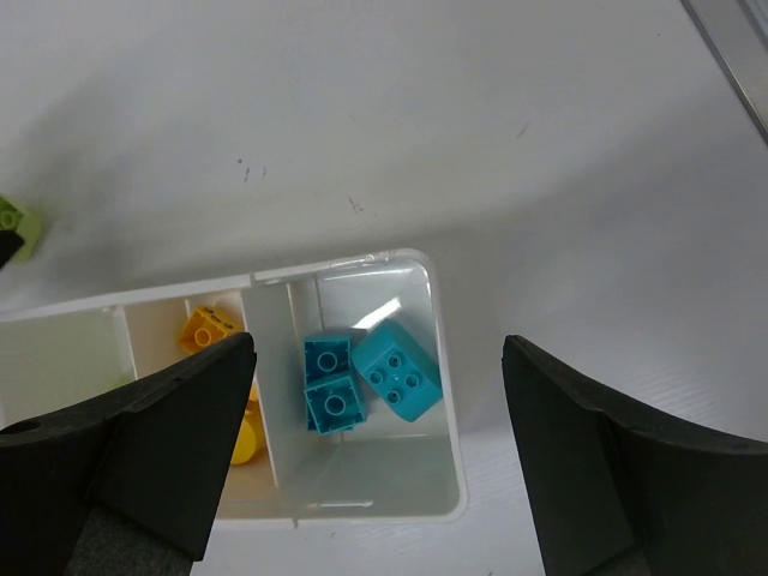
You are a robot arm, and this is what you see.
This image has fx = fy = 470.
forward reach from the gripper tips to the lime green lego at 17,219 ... 7.8 inches
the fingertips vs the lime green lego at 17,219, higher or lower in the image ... lower
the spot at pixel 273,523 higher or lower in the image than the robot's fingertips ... lower
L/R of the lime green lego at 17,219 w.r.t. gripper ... left
